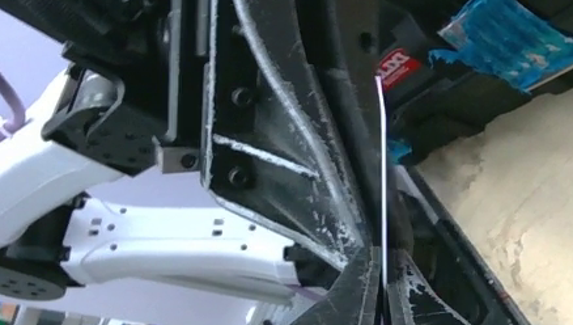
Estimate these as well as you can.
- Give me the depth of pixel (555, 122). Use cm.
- About 44.8 centimeters from the camera.
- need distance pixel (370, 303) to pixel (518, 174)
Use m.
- 0.421 meters or so.
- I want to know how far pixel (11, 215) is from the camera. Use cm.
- 44.4 centimeters, roughly.
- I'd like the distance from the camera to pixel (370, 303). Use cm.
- Roughly 9.9 centimeters from the viewpoint.
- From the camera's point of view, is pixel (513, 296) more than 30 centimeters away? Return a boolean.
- true
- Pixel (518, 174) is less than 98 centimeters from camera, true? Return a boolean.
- true
